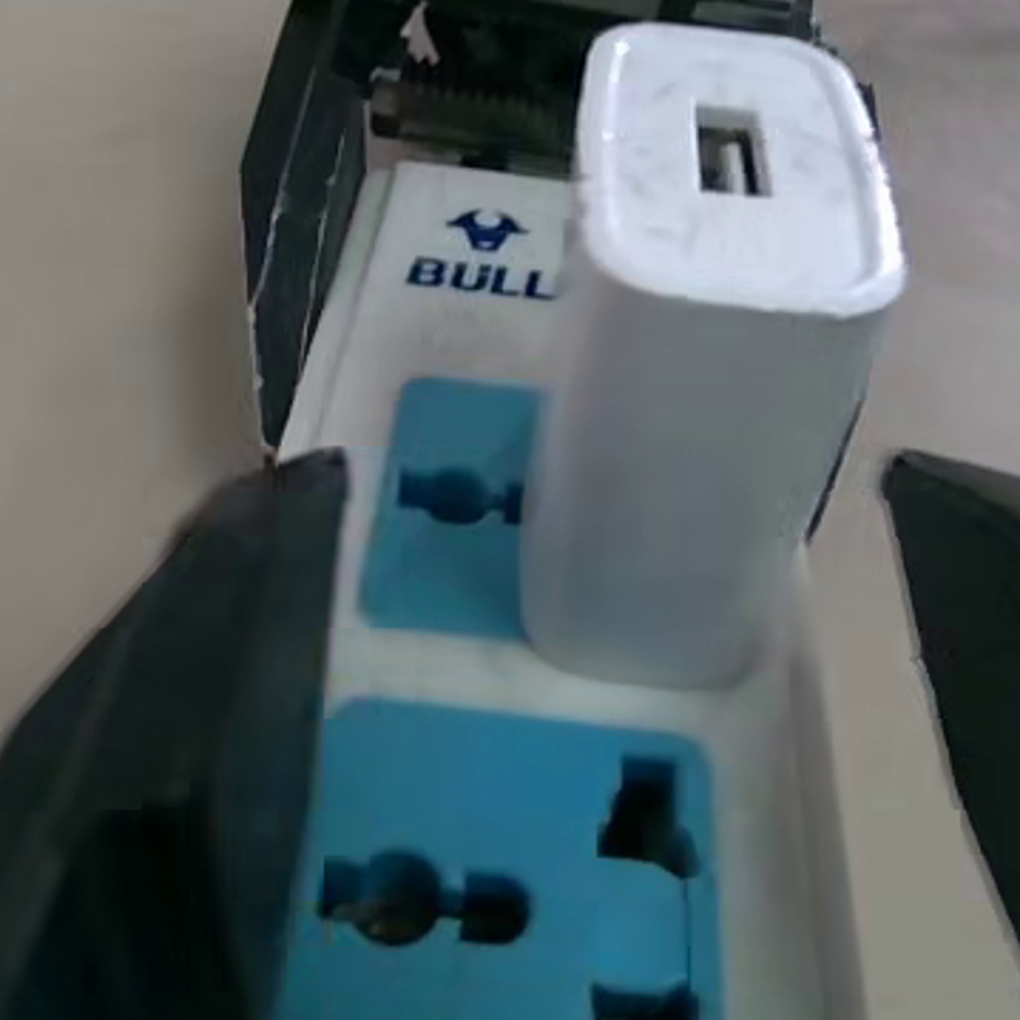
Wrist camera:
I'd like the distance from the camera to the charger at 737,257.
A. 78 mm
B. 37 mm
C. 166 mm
A
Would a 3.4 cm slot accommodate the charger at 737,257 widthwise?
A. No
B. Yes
B
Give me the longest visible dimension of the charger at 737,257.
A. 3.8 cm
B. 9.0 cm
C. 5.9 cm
C
